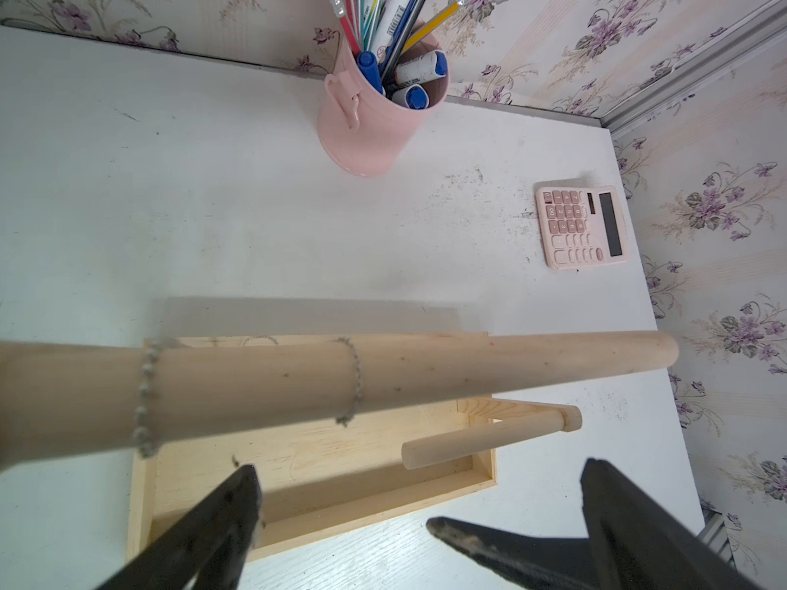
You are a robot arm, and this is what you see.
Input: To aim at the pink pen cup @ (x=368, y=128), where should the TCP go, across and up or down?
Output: Left by 2.0 inches, up by 3.0 inches
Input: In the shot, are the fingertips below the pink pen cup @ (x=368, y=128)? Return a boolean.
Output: True
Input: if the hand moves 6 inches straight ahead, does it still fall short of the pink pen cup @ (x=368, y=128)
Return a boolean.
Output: True
